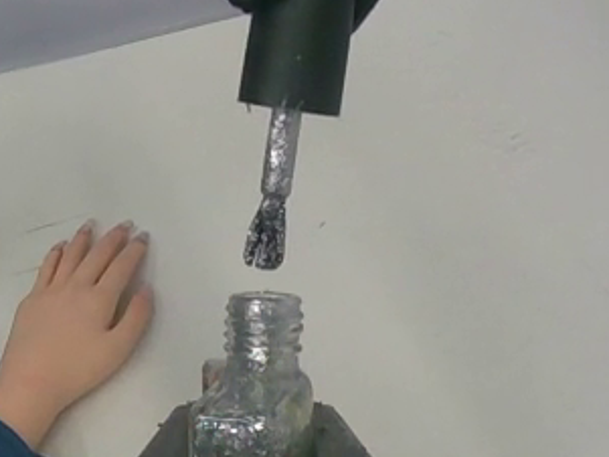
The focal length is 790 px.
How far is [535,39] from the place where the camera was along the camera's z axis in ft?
2.71

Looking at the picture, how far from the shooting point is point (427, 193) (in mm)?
674

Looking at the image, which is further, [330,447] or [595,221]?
[595,221]

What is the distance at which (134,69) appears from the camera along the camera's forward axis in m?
0.77

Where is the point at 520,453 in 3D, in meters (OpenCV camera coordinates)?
(0.145, 0.151, 0.519)

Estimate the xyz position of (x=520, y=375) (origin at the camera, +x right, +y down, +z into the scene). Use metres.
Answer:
(0.153, 0.105, 0.559)

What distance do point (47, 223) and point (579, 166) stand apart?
0.45m

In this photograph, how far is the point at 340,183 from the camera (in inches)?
26.74

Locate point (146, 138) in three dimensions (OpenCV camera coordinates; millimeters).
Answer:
(-139, -78, 705)

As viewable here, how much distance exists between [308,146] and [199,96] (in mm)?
119

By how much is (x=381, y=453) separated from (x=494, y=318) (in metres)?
0.14

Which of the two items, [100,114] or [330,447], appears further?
[100,114]

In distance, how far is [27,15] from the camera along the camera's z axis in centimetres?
81.4

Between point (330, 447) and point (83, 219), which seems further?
point (83, 219)

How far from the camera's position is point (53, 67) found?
763 mm

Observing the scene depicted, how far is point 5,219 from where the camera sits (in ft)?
2.08

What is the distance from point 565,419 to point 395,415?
4.60 inches

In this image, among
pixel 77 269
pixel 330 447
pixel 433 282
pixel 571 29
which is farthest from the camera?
pixel 571 29

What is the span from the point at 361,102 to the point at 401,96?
3.9cm

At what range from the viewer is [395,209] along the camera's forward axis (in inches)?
25.99

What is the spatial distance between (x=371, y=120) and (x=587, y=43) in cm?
25.3

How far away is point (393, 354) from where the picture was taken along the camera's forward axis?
22.24 inches

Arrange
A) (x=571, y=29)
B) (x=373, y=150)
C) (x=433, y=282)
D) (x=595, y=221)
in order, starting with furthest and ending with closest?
(x=571, y=29), (x=373, y=150), (x=595, y=221), (x=433, y=282)
